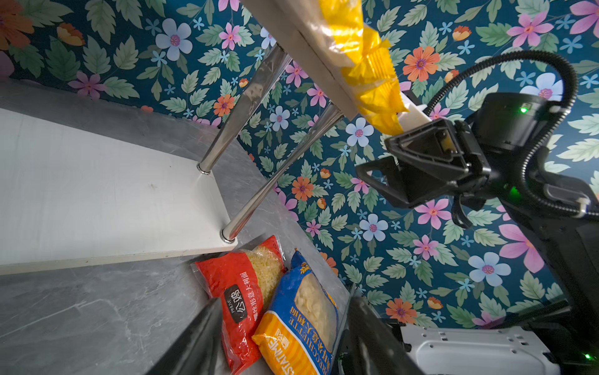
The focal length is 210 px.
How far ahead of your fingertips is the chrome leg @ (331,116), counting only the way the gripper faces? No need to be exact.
about 21 centimetres

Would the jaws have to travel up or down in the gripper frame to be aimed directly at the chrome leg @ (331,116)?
up

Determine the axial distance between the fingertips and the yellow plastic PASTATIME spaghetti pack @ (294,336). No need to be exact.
about 14 centimetres

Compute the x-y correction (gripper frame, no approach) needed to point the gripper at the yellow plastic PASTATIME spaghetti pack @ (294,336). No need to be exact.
right by 1 centimetre, down by 26 centimetres

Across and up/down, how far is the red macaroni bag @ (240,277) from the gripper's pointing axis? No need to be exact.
left by 8 centimetres and down by 20 centimetres

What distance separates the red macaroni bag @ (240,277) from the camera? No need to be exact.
about 35 centimetres

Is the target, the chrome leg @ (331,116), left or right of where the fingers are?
right

